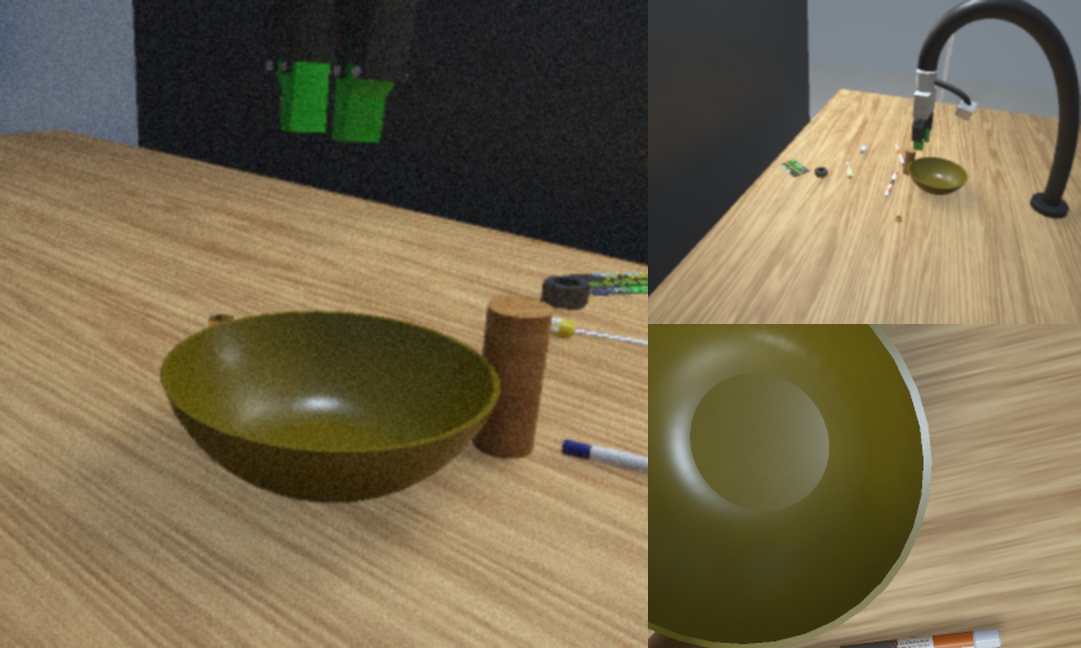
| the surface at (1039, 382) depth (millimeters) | 238 |
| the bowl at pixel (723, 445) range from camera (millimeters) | 258 |
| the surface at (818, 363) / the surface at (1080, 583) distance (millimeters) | 163 |
